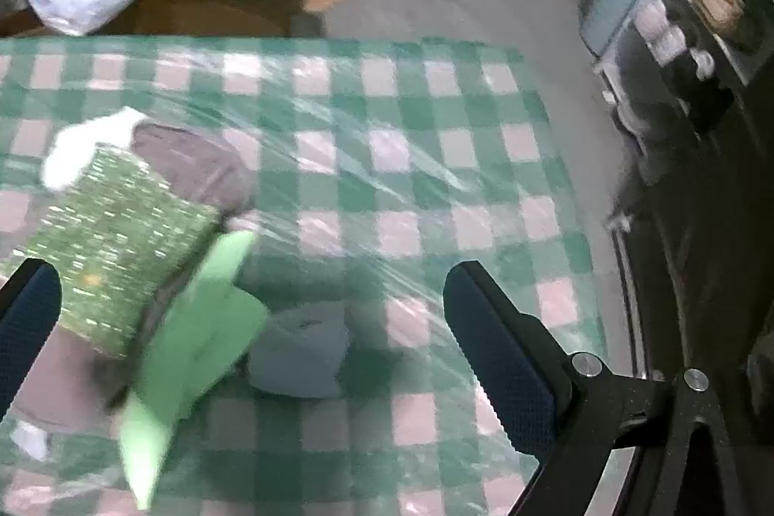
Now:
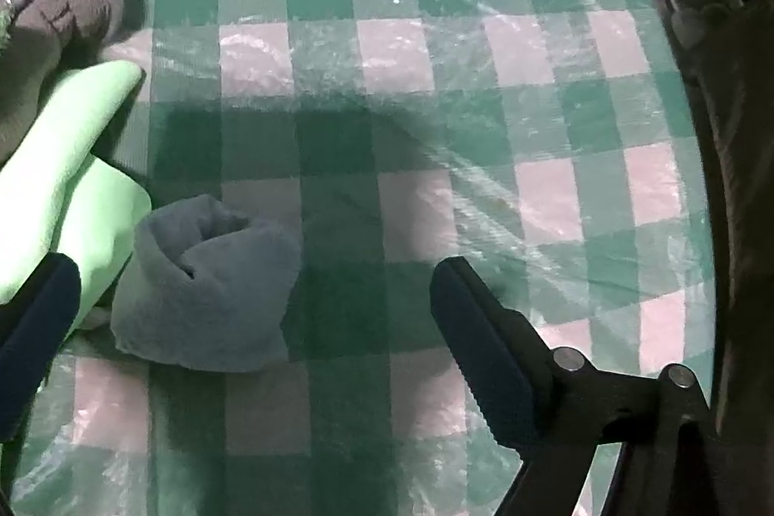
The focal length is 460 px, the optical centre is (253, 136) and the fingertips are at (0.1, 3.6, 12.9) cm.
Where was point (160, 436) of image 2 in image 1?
[263, 437]
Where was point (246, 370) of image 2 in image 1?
[318, 397]
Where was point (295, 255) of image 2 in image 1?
[345, 339]
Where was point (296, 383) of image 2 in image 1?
[340, 409]
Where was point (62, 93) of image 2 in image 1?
[219, 247]
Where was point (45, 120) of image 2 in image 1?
[212, 261]
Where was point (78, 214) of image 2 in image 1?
[229, 313]
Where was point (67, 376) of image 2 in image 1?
[207, 402]
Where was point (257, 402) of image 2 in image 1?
[318, 419]
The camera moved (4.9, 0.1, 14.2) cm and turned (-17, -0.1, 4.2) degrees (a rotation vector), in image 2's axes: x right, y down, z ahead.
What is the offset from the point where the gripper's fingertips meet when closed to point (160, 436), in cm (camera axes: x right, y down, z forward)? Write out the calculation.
Match in image 1: (263, 437)
Lens distortion: too large to triangulate
Estimated depth ≈ 13.5 cm
Right of the camera ≈ -3.3 cm
Down from the camera ≈ 10.6 cm
Offset = (right, down, depth) - fingertips = (-3.3, 10.6, 13.5) - (0.1, 3.6, 12.9) = (-3.4, 7.0, 0.6) cm
Between the fingers? no
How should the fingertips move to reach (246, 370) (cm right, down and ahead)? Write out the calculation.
Match in image 1: (318, 397)
Lens distortion: too large to triangulate
Estimated depth ≈ 13.4 cm
Right of the camera ≈ -0.2 cm
Down from the camera ≈ 7.5 cm
Offset = (right, down, depth) - fingertips = (-0.2, 7.5, 13.4) - (0.1, 3.6, 12.9) = (-0.3, 3.9, 0.5) cm
Between the fingers? no
